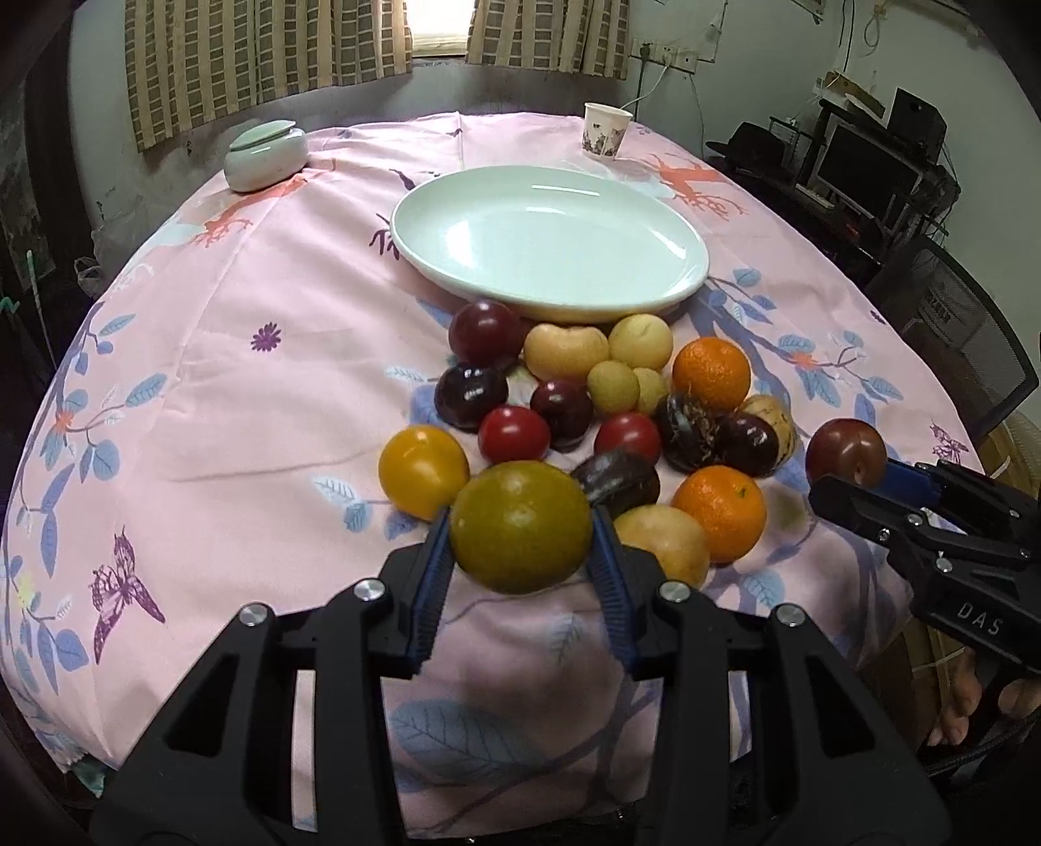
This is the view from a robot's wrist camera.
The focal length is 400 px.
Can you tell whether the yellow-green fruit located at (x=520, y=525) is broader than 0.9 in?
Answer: yes
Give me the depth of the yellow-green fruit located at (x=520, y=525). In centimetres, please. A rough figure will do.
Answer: 10
